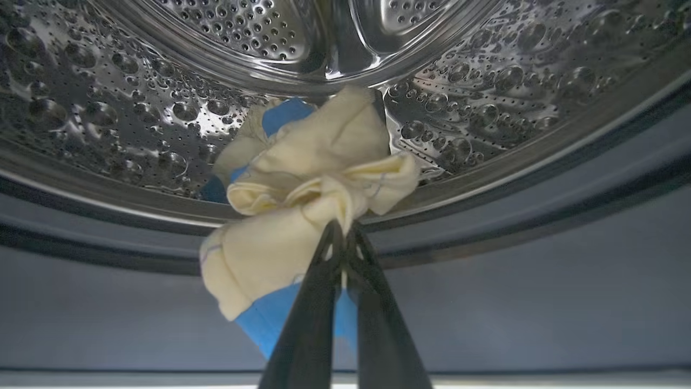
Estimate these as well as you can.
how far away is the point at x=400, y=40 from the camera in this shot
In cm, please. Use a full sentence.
In camera coordinates, the point at x=400, y=40 has a depth of 33.7 centimeters.
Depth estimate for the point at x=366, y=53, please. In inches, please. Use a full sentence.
In this image, the depth of the point at x=366, y=53 is roughly 13.9 inches.
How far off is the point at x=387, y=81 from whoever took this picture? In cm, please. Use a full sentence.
The z-distance from the camera to the point at x=387, y=81 is 35.2 centimeters.
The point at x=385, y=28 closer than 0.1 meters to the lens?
No.
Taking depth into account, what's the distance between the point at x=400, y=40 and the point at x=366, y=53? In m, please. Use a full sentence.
The vector from the point at x=400, y=40 to the point at x=366, y=53 has a length of 0.045 meters.
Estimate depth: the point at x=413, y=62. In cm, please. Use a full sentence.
The point at x=413, y=62 has a depth from the camera of 33.9 centimeters.
